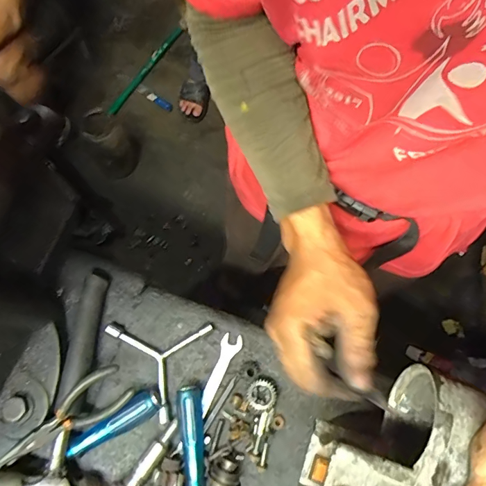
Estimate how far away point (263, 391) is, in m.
0.439
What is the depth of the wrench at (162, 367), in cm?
46.3
